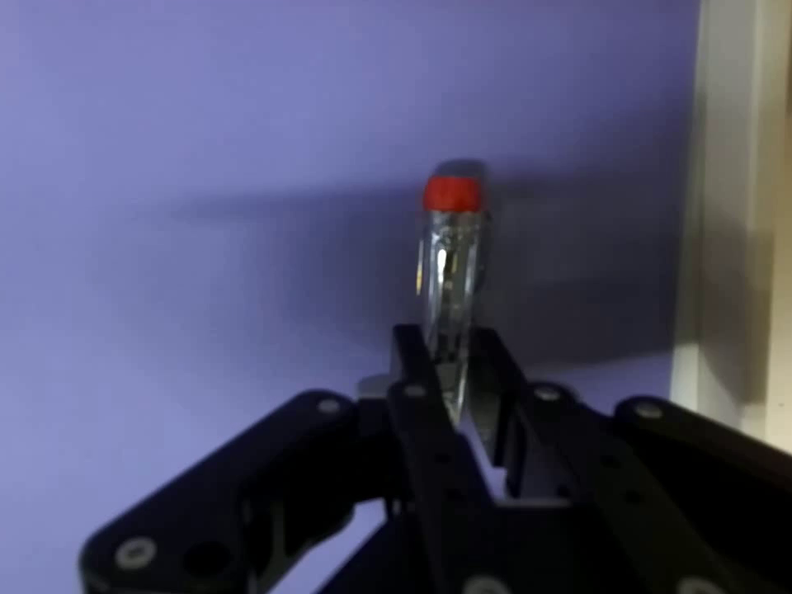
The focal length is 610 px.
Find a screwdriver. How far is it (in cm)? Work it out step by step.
Location: (451, 256)
Opposite edges: (416, 287), (476, 292)
Size in the image = √((476 − 416)² + (292 − 287)²) = 60 px
Real size ≈ 1.7 cm
Distance from the camera = focal length × real size ÷ size in the image = 610 × 1.7 ÷ 60 = 17.3 cm
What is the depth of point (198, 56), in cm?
16.4
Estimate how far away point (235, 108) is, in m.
0.167
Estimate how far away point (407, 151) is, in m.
0.168
